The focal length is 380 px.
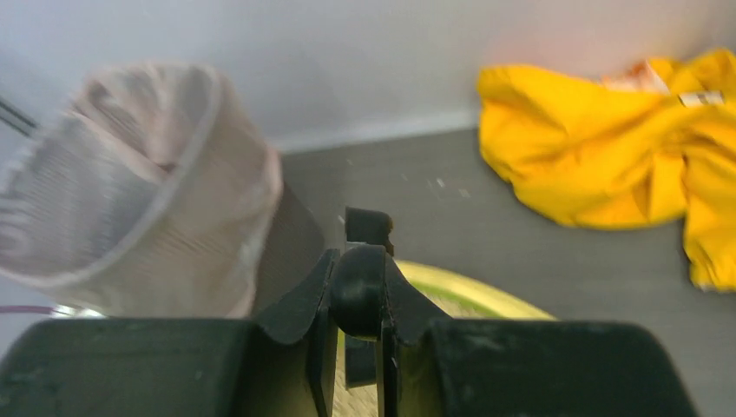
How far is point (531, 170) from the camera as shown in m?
0.480

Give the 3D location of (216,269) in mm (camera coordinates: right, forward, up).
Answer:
(-142, 361, -54)

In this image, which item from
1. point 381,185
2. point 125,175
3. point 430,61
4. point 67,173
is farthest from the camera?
point 381,185

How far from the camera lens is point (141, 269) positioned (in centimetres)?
29.5

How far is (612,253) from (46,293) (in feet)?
1.866

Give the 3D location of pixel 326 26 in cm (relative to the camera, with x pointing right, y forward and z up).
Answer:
(-5.1, 51.8, 25.9)

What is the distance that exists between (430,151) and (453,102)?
0.291 feet

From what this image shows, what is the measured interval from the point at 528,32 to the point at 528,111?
11.3 centimetres

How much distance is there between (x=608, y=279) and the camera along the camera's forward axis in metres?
0.434

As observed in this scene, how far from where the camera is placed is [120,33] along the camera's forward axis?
1.824ft

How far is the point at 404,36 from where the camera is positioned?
52.1 cm

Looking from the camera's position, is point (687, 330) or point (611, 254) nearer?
point (687, 330)

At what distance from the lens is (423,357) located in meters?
0.042

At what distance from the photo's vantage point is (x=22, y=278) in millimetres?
298

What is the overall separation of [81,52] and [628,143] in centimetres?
78.7

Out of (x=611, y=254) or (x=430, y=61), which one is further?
(x=430, y=61)

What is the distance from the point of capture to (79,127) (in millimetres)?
431

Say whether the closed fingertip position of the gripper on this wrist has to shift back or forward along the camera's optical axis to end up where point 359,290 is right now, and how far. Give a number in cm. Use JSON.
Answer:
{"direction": "back", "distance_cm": 4.6}

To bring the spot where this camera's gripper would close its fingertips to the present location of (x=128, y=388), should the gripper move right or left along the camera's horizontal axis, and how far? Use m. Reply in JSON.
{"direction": "left", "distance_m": 0.016}

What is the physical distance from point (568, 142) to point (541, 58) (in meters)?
0.160

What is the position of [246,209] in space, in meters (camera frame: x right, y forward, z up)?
(-0.114, 0.366, 0.004)

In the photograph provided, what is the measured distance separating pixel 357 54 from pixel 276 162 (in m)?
0.241

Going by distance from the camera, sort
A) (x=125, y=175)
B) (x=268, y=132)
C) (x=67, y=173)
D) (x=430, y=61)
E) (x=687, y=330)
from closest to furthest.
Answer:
(x=687, y=330) → (x=67, y=173) → (x=125, y=175) → (x=430, y=61) → (x=268, y=132)

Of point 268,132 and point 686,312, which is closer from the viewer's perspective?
point 686,312

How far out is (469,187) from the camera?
0.554 meters

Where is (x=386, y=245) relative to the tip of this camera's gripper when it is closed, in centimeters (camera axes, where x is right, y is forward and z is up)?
(1.5, 4.9, 0.1)

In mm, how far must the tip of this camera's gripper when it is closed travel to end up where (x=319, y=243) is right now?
427
